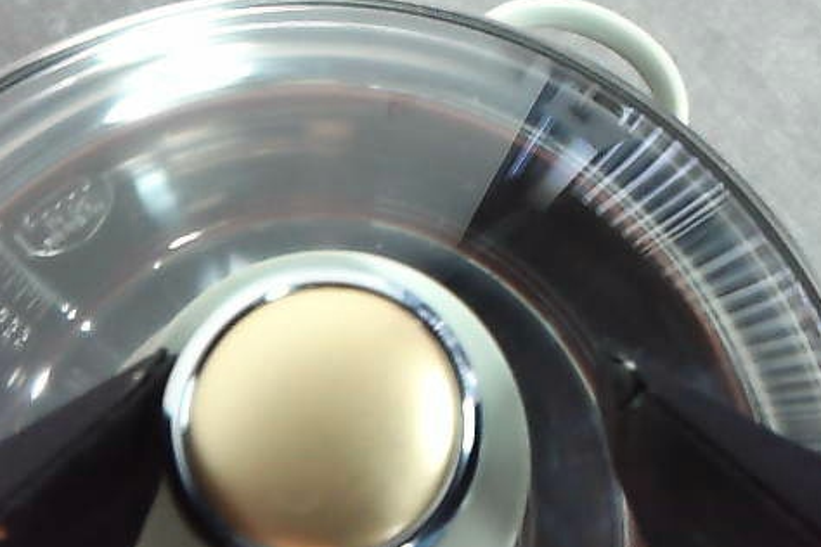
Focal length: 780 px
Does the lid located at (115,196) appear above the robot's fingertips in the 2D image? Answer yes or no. yes
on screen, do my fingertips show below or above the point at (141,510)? above
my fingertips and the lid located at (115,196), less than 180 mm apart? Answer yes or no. yes
